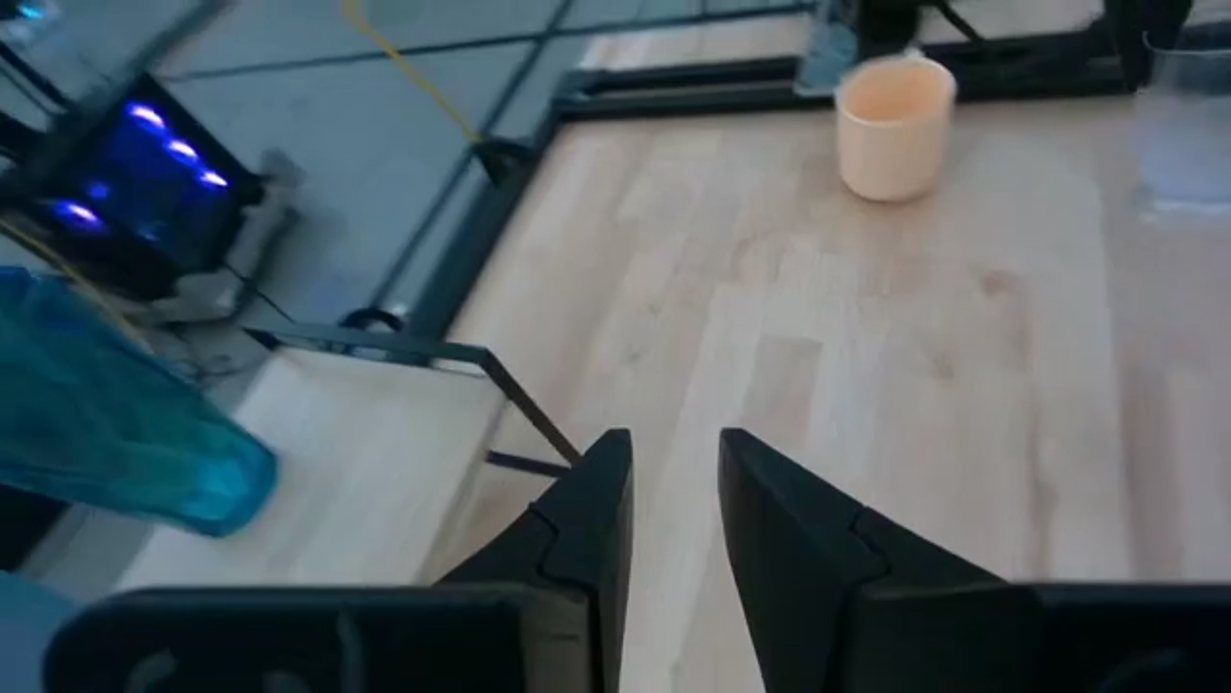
What's farther from the viewpoint: the tan mug or the shared teal tumbler?
Answer: tan mug
Can I get the width of the tan mug (inches)? Number only.
Answer: 3.3
Let me check the distance from the tan mug at pixel 899,89 to the shared teal tumbler at pixel 122,443. (in inches) Number only.
Answer: 22.8
